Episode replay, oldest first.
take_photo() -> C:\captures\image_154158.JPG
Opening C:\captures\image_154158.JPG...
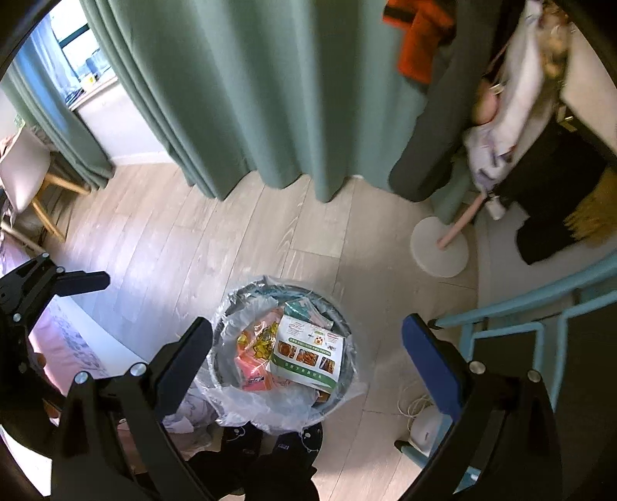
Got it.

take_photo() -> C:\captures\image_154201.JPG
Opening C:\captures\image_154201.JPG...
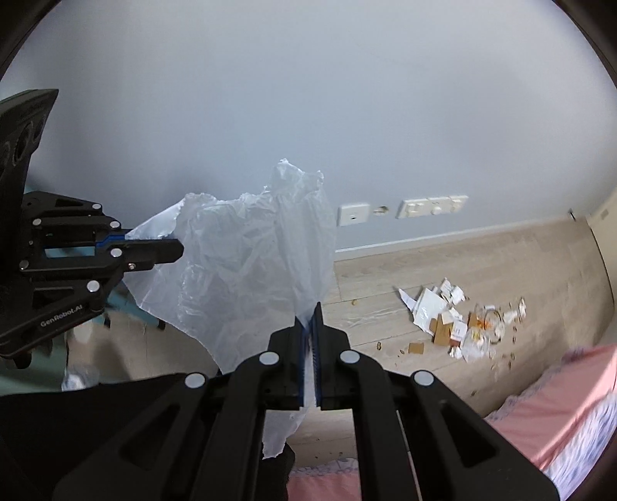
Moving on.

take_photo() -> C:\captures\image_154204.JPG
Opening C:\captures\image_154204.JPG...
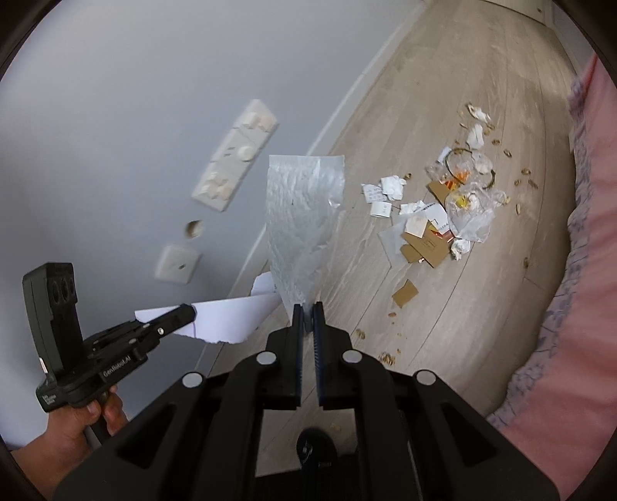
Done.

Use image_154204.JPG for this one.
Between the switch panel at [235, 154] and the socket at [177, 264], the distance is 10.9 in.
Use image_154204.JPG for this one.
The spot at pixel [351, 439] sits 19.2 in from the camera.
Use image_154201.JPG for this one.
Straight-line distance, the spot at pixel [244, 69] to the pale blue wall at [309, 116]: 5.5 in.
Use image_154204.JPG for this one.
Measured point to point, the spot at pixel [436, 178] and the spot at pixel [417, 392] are 23.5 in apart.
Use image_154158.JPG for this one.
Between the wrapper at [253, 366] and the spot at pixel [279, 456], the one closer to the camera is the wrapper at [253, 366].
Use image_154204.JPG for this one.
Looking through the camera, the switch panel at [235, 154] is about 18.3 in away.
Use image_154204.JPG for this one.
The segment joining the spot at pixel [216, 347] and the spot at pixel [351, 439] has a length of 20.5 in.
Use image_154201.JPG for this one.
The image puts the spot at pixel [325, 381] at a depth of 2.7 in.
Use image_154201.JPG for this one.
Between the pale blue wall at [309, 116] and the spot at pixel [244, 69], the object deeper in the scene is the pale blue wall at [309, 116].
